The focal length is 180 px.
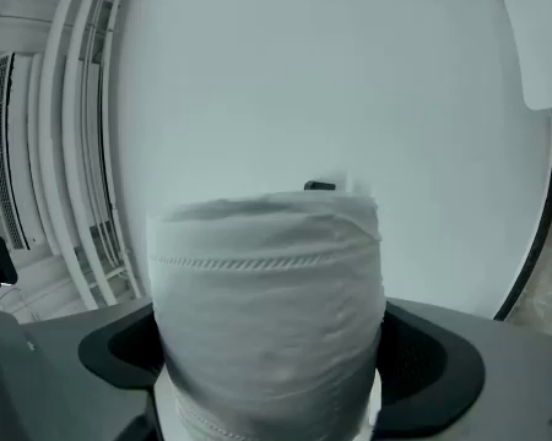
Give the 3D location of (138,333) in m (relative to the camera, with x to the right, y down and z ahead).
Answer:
(-0.047, 0.041, 0.051)

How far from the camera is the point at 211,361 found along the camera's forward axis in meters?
0.053

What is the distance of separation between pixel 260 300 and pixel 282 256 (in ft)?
0.047

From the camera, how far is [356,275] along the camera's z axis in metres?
0.058

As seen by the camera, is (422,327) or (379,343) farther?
(379,343)

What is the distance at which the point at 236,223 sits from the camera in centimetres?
5.3

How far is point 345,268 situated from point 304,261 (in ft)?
0.048

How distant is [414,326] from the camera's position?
0.162 feet

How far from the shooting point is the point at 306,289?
2.08 inches

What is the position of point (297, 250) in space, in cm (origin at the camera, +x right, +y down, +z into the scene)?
(0.6, 0.9, 5.3)

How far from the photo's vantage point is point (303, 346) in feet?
0.170

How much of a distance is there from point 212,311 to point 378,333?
0.209ft

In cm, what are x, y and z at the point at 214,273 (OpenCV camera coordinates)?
(-1.8, 1.6, 5.2)

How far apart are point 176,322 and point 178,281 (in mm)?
16

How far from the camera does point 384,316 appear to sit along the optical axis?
0.218ft

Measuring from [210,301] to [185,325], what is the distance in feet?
0.049

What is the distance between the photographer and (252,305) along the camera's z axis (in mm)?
51

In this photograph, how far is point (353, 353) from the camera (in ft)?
0.191
